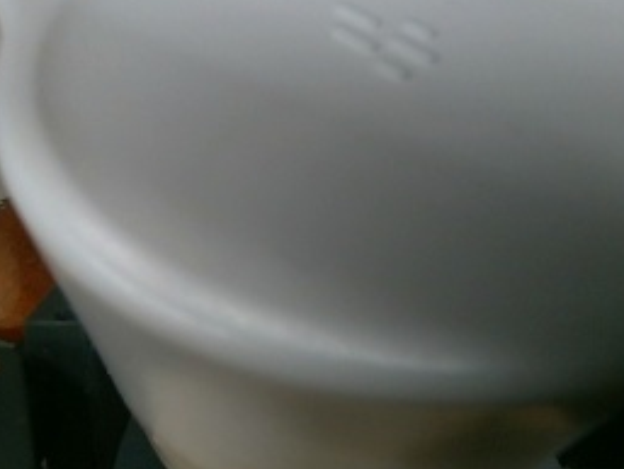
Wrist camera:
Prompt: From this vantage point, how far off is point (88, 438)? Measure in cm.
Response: around 7.4 centimetres

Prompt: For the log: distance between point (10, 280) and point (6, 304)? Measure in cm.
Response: around 1.3 centimetres

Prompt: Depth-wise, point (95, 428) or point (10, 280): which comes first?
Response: point (95, 428)

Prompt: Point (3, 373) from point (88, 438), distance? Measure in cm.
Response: around 1.6 centimetres

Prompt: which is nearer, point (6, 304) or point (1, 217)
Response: point (1, 217)

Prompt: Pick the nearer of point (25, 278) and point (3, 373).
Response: point (3, 373)

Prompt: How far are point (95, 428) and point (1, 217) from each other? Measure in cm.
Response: around 6.6 centimetres

